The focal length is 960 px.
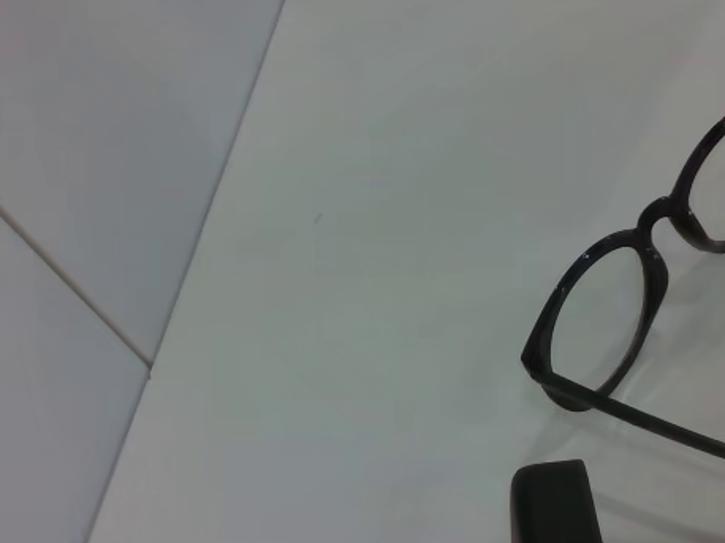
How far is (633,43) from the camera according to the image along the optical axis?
18.83 inches

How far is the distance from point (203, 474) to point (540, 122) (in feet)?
0.749

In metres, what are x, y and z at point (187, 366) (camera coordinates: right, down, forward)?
(-0.084, 0.046, 0.462)

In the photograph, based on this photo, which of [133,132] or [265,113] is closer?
[133,132]

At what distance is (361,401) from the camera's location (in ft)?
1.292

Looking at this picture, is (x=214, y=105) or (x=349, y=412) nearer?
(x=349, y=412)

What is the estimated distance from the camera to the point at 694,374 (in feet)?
1.084

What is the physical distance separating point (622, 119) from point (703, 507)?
205mm

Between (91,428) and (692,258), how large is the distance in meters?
0.257

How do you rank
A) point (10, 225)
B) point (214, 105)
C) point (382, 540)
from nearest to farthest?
1. point (382, 540)
2. point (10, 225)
3. point (214, 105)

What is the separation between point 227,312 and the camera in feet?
1.568

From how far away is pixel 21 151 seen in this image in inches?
16.25

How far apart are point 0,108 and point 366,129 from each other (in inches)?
7.96

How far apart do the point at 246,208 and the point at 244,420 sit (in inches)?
6.25

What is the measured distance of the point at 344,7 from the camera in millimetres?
660

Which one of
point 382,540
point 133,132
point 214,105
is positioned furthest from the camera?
point 214,105

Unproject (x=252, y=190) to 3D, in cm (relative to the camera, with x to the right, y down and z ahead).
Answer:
(-6.2, -4.6, 54.8)

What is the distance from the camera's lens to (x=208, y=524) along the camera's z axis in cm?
38.4

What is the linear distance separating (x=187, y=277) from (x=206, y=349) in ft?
0.209

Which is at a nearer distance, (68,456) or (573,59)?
(68,456)

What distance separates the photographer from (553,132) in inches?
18.10

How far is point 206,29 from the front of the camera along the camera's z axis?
23.07 inches

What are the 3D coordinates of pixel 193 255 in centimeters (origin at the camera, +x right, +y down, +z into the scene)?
(-9.2, -0.9, 52.7)
